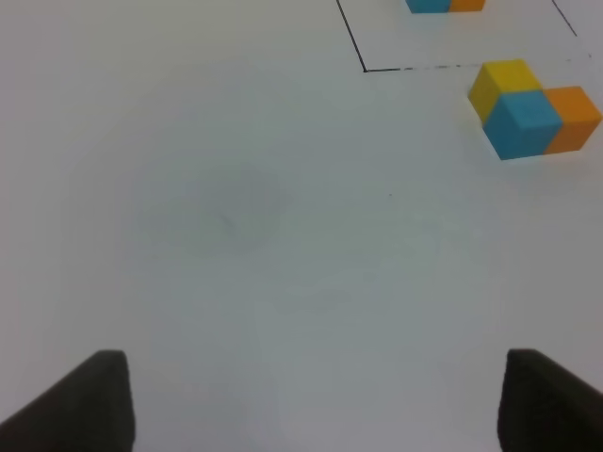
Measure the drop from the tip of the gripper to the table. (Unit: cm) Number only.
21.9

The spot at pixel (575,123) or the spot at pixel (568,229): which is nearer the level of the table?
spot at pixel (568,229)

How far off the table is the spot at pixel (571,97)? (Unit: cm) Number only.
4.2

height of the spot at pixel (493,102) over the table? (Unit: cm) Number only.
2.5

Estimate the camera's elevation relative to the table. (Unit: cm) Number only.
33.6

